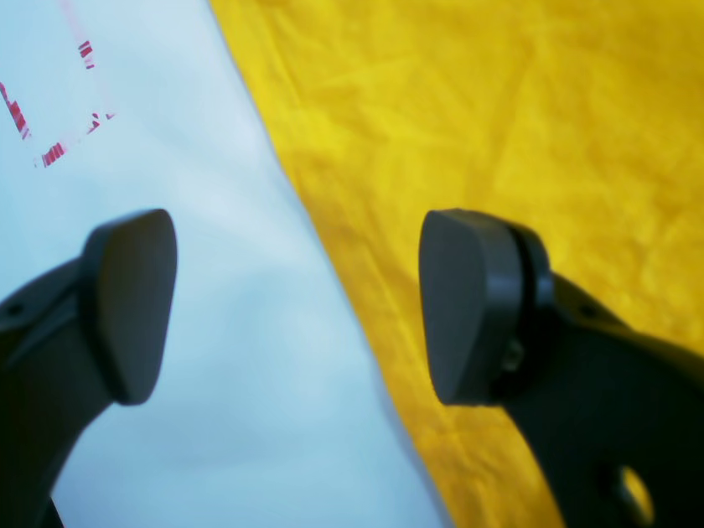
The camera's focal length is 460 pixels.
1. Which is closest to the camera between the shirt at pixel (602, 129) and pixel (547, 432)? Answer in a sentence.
Pixel (547, 432) is in front.
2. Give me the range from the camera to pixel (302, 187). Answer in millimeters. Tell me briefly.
Roughly 209 mm from the viewpoint.
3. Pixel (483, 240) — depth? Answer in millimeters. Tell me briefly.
Estimated at 79 mm.
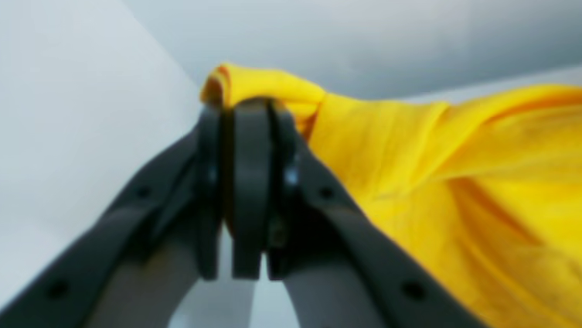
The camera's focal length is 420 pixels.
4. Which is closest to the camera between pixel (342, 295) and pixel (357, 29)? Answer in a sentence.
Pixel (342, 295) is in front.
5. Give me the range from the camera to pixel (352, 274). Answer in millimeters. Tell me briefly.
Roughly 70 mm from the viewpoint.
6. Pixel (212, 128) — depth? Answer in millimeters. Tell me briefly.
Estimated at 98 mm.
